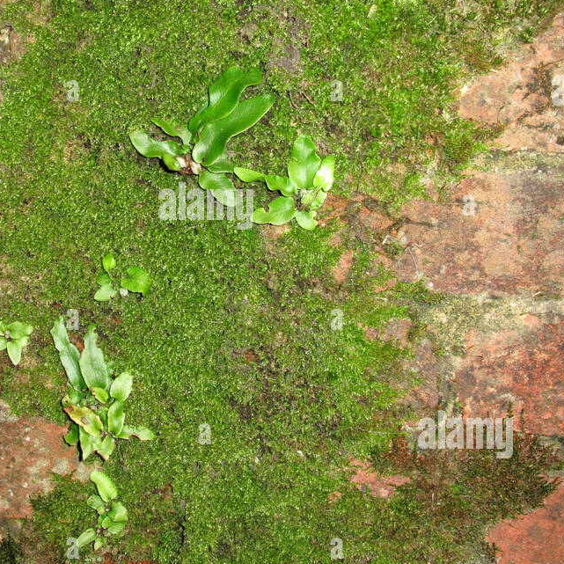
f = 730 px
I'm curious how wide the small green plant at pixel 209,133 is. Reply in plain English.
Best guess: 6.4 centimeters.
Give me the range from the camera to the small green plant at pixel 209,133. Reply in plain English.
I'd estimate 36.2 centimeters.
